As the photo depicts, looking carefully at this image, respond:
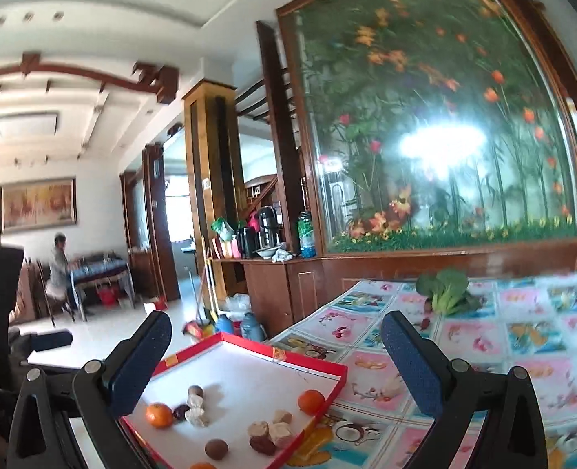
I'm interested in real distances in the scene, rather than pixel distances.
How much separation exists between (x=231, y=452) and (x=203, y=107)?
102.75 inches

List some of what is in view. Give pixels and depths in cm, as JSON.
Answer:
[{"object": "oranges", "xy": [160, 415], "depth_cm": 21.2}, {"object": "red-rimmed white tray", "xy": [322, 364], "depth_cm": 34.0}]

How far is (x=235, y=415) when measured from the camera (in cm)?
25.4

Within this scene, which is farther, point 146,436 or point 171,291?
point 171,291

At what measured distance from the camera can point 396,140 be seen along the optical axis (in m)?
1.337

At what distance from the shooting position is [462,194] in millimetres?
1155

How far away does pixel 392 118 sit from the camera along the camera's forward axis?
1328mm

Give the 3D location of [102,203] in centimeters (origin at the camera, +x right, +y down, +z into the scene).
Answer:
(-366.2, -63.1, 395.6)

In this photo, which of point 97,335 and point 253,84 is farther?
point 253,84

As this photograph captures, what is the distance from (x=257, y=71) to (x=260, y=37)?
957 mm

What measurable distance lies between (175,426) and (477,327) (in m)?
0.533

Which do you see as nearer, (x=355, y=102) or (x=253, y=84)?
(x=355, y=102)

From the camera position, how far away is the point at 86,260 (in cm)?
311.6

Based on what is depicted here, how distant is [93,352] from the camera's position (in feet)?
5.476

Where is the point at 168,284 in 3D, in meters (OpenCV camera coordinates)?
(-1.813, 0.748, 3.443)

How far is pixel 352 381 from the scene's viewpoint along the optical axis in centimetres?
32.0

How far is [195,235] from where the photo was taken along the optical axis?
240.0cm

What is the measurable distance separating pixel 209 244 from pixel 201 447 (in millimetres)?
2148
